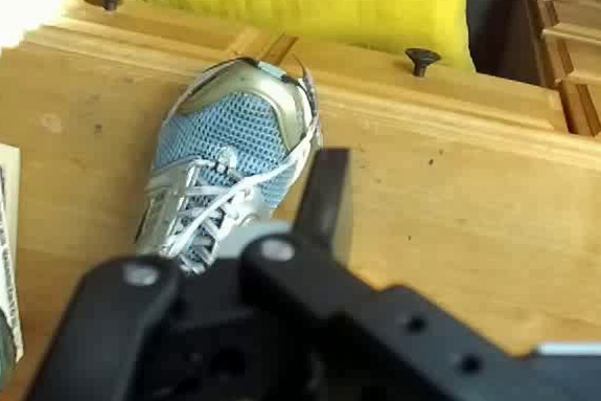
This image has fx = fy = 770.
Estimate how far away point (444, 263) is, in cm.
60.7
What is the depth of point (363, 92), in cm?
57.3
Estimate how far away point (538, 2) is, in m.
0.983
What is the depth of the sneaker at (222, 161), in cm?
53.9
